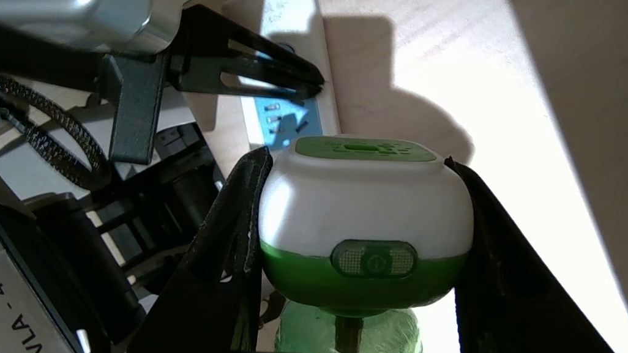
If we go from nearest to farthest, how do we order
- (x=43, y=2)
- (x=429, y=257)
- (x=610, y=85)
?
(x=429, y=257)
(x=43, y=2)
(x=610, y=85)

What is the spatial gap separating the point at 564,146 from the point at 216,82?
0.22 metres

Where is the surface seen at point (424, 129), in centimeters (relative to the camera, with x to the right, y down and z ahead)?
(7.2, -3.1, 25.6)

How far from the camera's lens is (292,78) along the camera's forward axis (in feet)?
0.76

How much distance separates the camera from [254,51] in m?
0.23

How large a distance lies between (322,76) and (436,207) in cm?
18.1

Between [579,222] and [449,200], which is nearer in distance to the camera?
[449,200]

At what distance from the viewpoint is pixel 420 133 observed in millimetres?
257

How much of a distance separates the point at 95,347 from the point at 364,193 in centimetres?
35.0

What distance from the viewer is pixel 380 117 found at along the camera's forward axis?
263 millimetres

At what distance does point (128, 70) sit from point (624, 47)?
0.28 meters

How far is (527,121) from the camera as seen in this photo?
0.806 feet

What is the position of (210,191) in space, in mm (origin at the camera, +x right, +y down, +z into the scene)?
(-215, 32, 820)

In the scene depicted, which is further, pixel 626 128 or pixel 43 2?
pixel 626 128

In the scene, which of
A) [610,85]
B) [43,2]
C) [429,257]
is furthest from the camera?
[610,85]

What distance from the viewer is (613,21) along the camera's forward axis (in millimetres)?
230

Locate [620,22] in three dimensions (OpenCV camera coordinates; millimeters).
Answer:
(183, -92, 229)

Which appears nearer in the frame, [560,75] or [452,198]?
[452,198]

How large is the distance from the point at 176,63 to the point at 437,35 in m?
0.16

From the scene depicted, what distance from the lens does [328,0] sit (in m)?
0.26

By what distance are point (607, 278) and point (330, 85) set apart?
0.22 metres

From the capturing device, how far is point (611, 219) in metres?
0.25

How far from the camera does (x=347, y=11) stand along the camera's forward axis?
0.834ft
